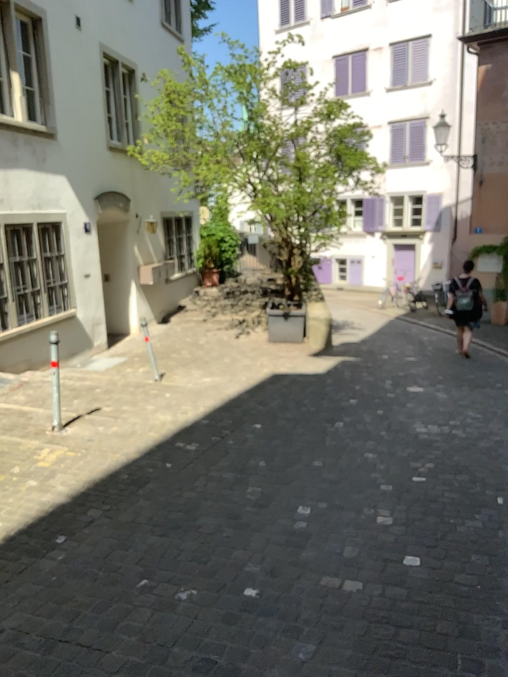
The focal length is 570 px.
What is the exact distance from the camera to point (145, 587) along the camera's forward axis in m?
2.72

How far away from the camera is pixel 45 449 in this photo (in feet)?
14.7

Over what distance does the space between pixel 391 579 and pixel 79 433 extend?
3081 millimetres

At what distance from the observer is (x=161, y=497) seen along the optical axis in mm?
3721

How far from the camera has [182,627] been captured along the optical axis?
2418 millimetres

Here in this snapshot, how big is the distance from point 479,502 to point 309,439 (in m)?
1.63

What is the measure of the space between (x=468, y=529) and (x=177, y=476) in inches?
76.8

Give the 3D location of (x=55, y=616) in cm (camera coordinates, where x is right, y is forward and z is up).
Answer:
(-87, 251, -123)

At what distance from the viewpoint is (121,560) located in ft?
9.72

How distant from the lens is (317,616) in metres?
2.46

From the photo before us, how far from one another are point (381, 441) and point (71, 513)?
8.36 ft

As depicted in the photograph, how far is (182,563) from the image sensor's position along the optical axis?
2.92 m

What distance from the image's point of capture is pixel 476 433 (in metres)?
4.90

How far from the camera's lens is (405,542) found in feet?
10.1

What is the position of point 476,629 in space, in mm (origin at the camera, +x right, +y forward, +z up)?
(915, 2367, -1212)

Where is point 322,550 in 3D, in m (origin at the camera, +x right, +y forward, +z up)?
(0.36, 3.02, -1.13)
